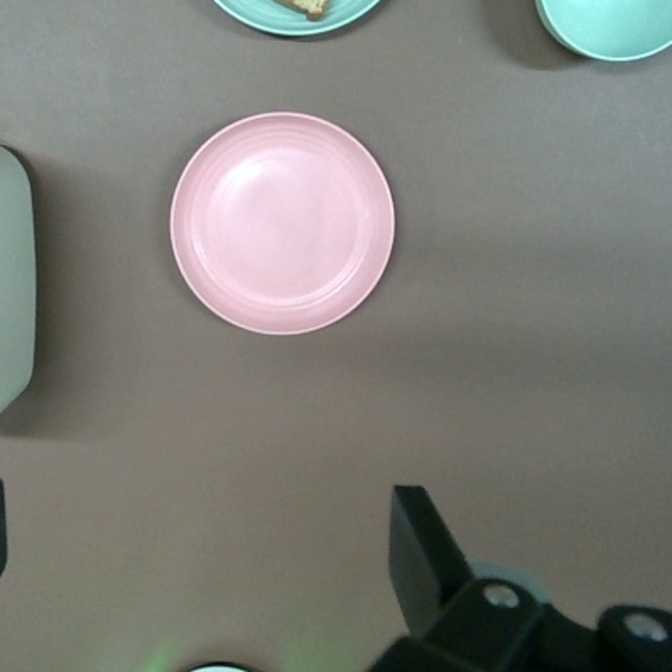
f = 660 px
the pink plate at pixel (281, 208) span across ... 20.0 cm.
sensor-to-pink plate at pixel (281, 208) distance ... 60.2 cm.
